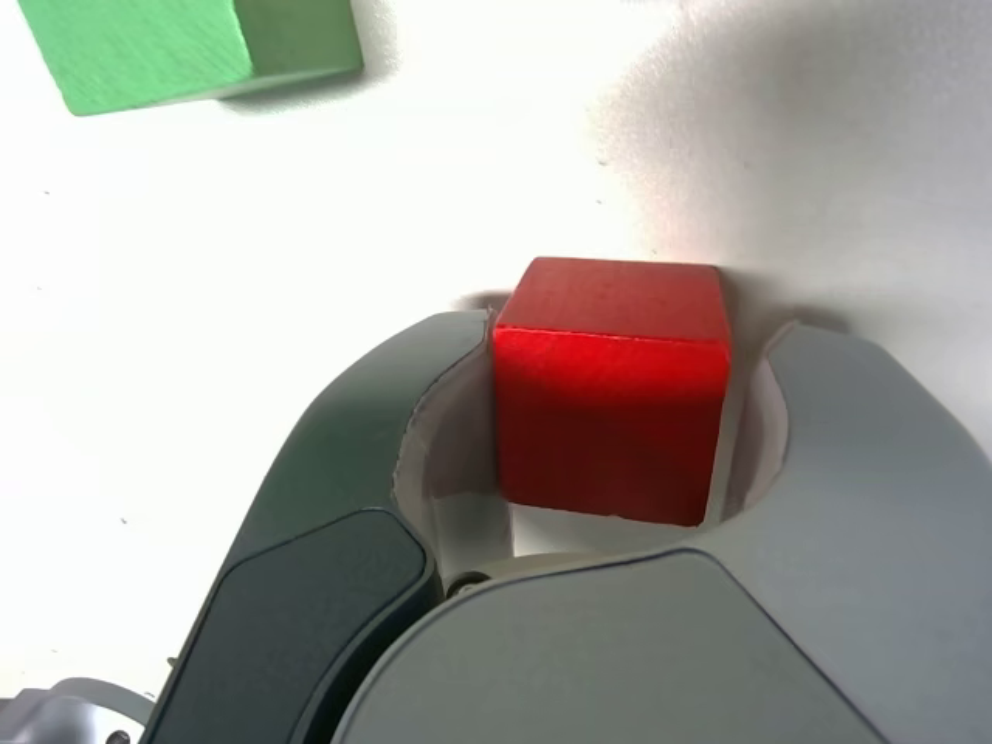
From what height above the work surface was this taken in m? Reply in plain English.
The lens's height over the work surface is 0.133 meters.
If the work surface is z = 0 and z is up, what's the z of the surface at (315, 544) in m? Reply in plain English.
The surface at (315, 544) is 0.087 meters above the work surface.
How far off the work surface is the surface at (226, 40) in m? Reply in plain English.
The surface at (226, 40) is 0.039 meters above the work surface.
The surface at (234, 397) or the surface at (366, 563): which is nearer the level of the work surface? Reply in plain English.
The one that's lower is the surface at (234, 397).
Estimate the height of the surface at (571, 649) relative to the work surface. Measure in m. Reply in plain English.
Measured up from the work surface, the surface at (571, 649) is at 0.096 meters.
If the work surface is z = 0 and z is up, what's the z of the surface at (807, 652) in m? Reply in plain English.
The surface at (807, 652) is 0.093 meters above the work surface.
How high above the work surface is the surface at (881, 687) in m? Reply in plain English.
Relative to the work surface, the height of the surface at (881, 687) is 0.095 meters.
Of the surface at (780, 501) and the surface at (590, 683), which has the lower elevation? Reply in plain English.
The one that's lower is the surface at (780, 501).
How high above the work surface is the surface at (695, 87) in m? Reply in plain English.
The surface at (695, 87) is 0.000 meters above the work surface.
